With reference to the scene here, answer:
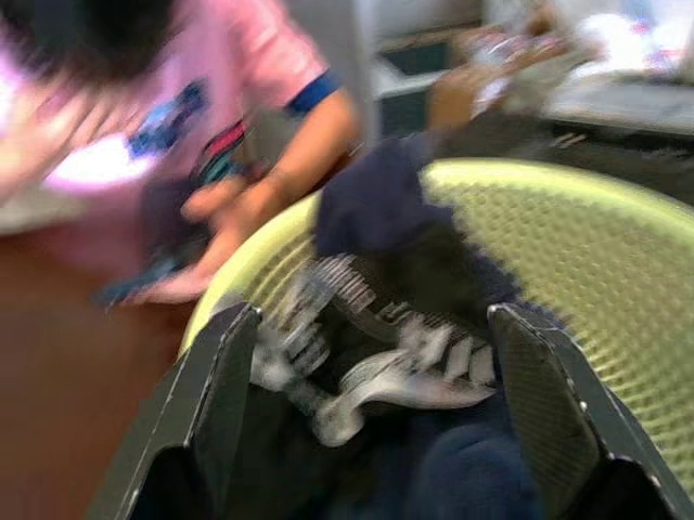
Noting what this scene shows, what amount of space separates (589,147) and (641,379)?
0.296m

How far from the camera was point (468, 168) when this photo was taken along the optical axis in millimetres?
323

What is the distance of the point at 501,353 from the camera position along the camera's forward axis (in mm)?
107

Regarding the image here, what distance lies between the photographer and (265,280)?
0.284 metres

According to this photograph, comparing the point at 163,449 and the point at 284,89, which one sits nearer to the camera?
the point at 163,449

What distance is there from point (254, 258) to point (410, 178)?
0.375 ft

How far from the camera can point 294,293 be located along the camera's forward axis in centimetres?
27.7

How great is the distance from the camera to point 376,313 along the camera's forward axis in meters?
0.248

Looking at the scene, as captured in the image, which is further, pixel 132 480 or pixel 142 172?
pixel 142 172

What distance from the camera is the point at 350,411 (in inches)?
8.69

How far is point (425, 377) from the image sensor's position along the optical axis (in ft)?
0.712

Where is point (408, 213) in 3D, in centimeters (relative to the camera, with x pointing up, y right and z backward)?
(3.0, 3.6, -28.0)

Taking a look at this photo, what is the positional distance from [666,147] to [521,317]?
454mm

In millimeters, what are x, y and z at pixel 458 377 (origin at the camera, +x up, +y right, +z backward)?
(-56, 52, -215)

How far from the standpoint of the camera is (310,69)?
0.591 meters

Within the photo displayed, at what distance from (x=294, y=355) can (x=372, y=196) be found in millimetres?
113

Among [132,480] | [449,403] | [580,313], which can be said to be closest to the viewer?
[132,480]

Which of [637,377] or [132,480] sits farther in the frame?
[637,377]

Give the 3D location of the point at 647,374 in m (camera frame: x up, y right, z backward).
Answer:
(-0.065, 0.170, -0.253)

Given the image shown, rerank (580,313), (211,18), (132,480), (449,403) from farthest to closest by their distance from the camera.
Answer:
1. (211,18)
2. (580,313)
3. (449,403)
4. (132,480)

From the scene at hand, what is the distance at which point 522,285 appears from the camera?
31.1 centimetres

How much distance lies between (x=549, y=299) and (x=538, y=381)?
0.794ft

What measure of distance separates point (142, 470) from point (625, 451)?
70 millimetres
